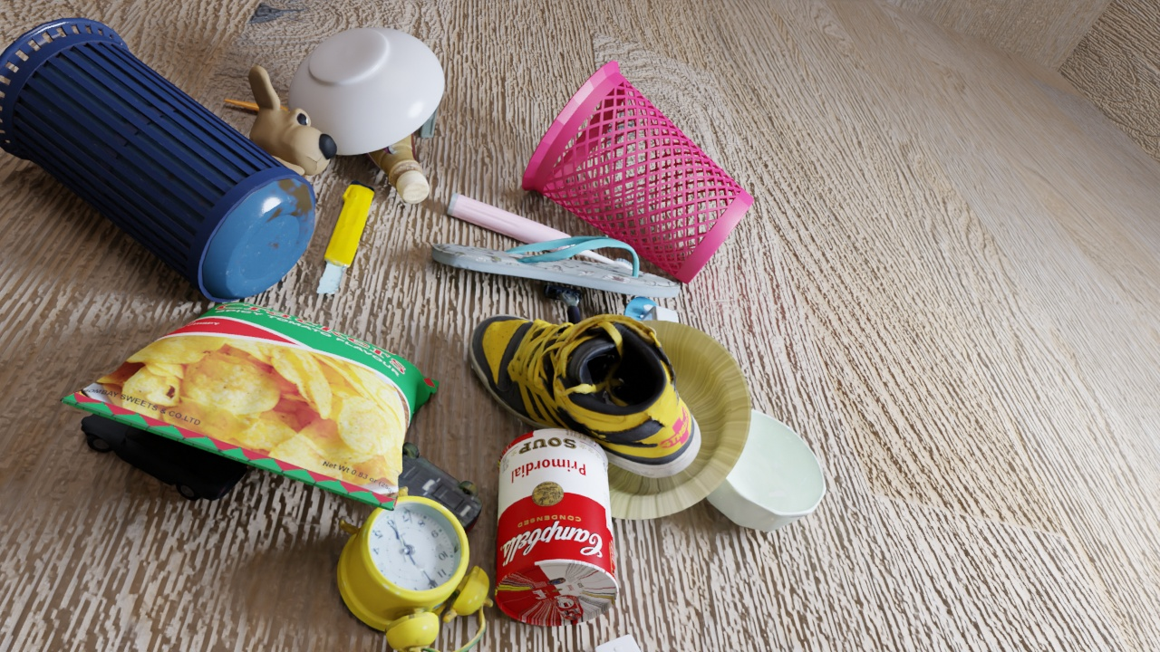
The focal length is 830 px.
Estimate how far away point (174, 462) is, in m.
0.56
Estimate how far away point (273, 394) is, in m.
0.56
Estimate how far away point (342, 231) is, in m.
0.82
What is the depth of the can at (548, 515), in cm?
61.7
